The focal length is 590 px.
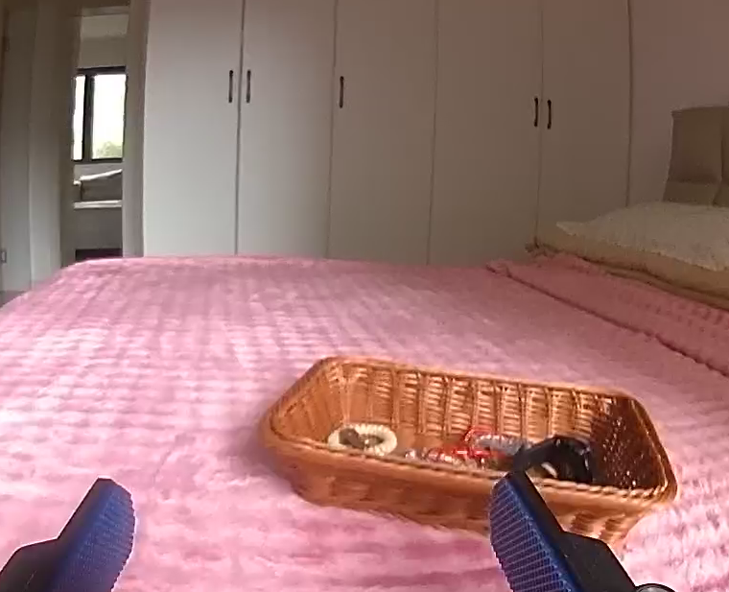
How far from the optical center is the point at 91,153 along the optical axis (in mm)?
4739

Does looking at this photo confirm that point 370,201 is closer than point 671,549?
No

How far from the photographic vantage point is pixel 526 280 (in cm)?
139.7

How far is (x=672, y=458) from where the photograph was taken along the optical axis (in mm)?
499

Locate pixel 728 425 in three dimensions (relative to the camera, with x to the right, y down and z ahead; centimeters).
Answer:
(42.5, 14.1, 57.9)

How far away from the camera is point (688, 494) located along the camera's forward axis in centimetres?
42.9

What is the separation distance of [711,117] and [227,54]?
174.0 centimetres

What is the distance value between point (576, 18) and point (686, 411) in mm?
2223

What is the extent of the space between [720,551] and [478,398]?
249 millimetres

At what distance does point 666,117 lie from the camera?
85.91 inches

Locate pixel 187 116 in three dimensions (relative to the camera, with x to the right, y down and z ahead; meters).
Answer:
(-0.644, -0.674, 2.055)

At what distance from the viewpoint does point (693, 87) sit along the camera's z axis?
1985mm

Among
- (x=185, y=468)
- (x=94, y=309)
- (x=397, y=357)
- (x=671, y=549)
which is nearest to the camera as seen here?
(x=671, y=549)

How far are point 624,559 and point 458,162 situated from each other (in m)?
2.102

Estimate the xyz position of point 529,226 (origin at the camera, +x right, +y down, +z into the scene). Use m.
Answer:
(0.701, -0.295, 2.425)

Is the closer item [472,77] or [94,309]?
[94,309]

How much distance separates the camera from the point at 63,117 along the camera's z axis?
3571 millimetres

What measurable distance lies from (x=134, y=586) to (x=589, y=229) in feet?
5.163

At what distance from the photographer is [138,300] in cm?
96.9

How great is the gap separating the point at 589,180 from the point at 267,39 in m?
1.467

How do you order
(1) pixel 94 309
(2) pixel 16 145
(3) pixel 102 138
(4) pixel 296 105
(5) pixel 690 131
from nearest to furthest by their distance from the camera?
(1) pixel 94 309 < (5) pixel 690 131 < (4) pixel 296 105 < (2) pixel 16 145 < (3) pixel 102 138

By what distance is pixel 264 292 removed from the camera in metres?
1.090
